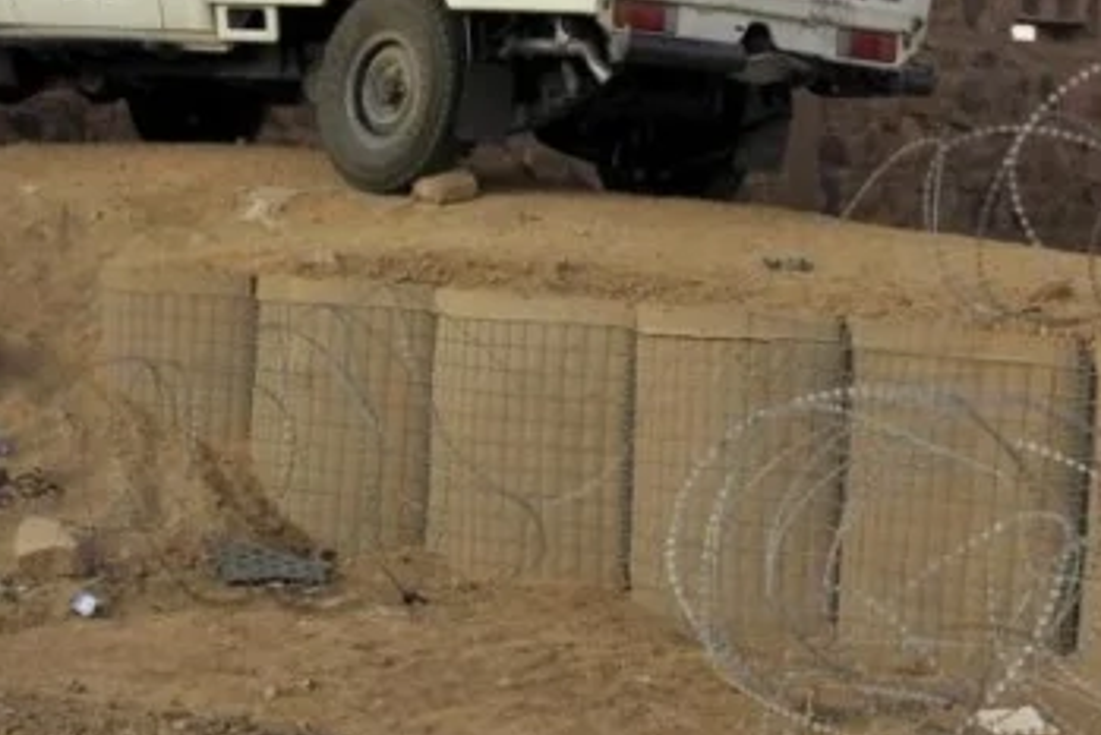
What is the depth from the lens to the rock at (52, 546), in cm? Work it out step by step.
Edge pixels: (10, 547), (94, 546)
Physical size parallel to the image plane: about 25.4 cm
Size in pixels = sqrt((94 - 10)^2 + (547 - 546)^2) = 84 px
Focal length: about 3170 px
Distance = focal length * physical size / size in pixels = 3170 * 25.4 / 84 = 958.5 cm
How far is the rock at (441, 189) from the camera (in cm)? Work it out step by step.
Edge pixels: (410, 197), (477, 179)
Physical size parallel to the image plane: about 25.2 cm
Size in pixels = sqrt((477 - 410)^2 + (197 - 179)^2) = 69 px
Distance = focal length * physical size / size in pixels = 3170 * 25.2 / 69 = 1157.7 cm
